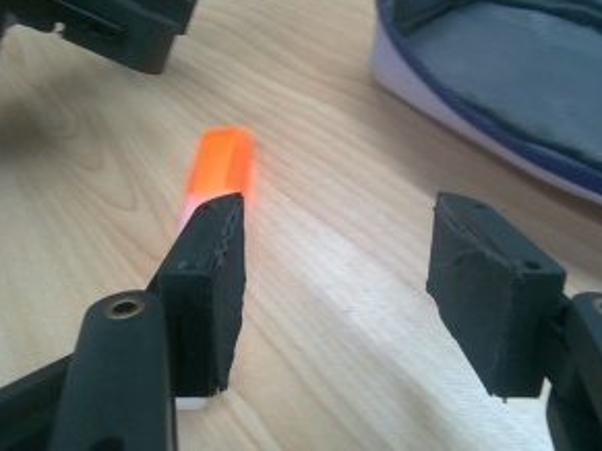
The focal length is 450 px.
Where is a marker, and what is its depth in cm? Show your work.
Pixel: (220, 172)
Endpoints: (191, 175), (253, 175)
Size in pixels = 253 - 191 = 62 px
True size ≈ 2.7 cm
Distance from the camera = focal length * true size / size in pixels = 450 * 2.7 / 62 = 19.6 cm
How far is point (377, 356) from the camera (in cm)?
14.4
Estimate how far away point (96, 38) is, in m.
0.17
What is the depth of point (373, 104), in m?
0.22
